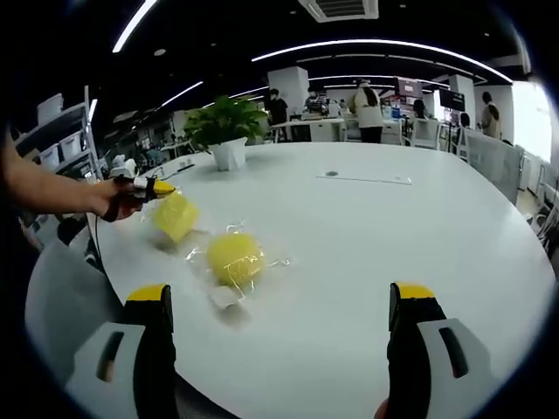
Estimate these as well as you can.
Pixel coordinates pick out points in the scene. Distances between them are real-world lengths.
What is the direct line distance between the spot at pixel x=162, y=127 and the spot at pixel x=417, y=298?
655.2 cm.

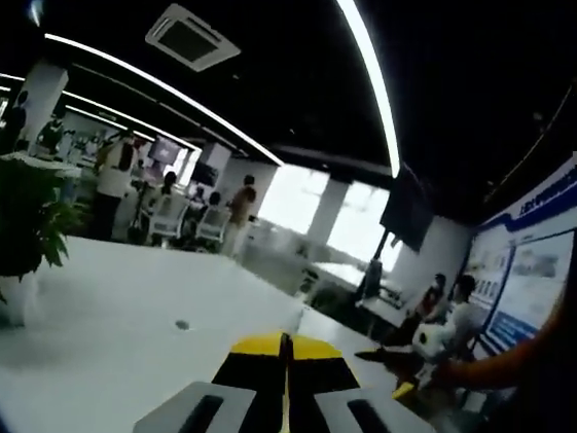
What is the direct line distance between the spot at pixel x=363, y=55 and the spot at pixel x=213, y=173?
314.8 cm.

